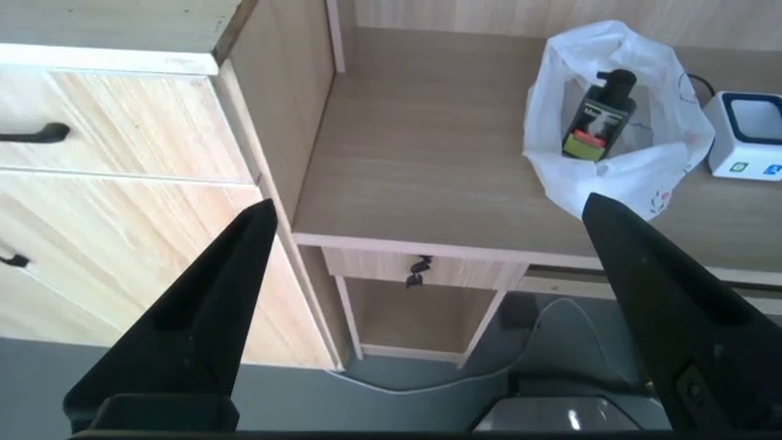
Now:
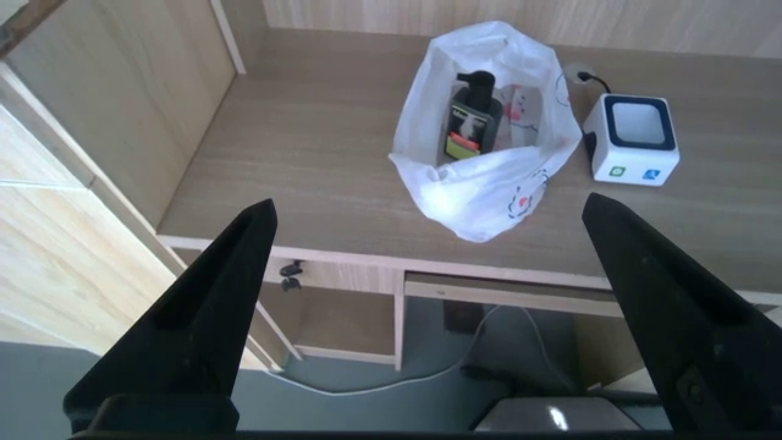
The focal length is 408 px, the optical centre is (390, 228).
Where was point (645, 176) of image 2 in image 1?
[766, 171]
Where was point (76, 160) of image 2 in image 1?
[251, 157]
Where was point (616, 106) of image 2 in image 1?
[735, 103]
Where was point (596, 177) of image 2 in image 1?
[716, 173]
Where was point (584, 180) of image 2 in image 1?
[702, 176]
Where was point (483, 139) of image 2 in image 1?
[612, 137]
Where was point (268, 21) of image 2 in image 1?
[357, 20]
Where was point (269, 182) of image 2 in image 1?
[394, 180]
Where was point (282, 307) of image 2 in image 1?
[357, 306]
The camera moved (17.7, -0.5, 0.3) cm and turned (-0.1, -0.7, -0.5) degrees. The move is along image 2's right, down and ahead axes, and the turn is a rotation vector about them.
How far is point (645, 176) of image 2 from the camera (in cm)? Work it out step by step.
Same point in image 1: (766, 171)
Lens distortion: small
Without the rotation = (766, 171) rotated by (0.1, 0.7, 0.5) degrees = (776, 173)
Shift in x = 776 − 645 = 131 px
Pixels from centre = 776 − 390 = 386 px
Depth = (focal length × move right − pixels from centre × move ahead) ÷ shift = (408 × 17.7 − 386 × 0.3) ÷ 131 = (7221.6 − 115.8) ÷ 131 = 7105.8 ÷ 131 = 54.2 cm
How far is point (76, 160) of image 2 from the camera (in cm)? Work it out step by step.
Same point in image 1: (251, 157)
Lens distortion: small
Without the rotation = (251, 157) rotated by (0.1, 0.7, 0.5) degrees = (257, 155)
Shift in x = 257 − 76 = 181 px
Pixels from centre = 257 − 390 = -133 px
Depth = (focal length × move right − pixels from centre × move ahead) ÷ shift = (408 × 17.7 − (-133) × 0.3) ÷ 181 = (7221.6 − (-39.9)) ÷ 181 = 7261.5 ÷ 181 = 40.1 cm
